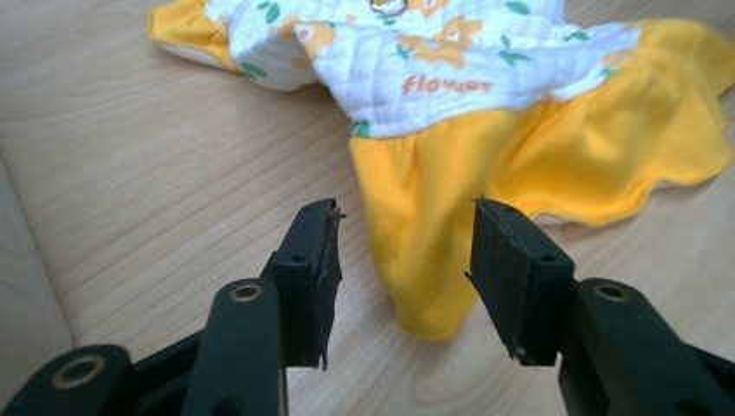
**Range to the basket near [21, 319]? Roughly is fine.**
123 mm.

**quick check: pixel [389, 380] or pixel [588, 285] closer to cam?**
Pixel [588, 285].

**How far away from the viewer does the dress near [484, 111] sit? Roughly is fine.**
142 mm.

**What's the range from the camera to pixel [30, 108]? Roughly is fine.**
205 mm.

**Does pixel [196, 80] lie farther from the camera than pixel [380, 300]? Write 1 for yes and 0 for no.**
1

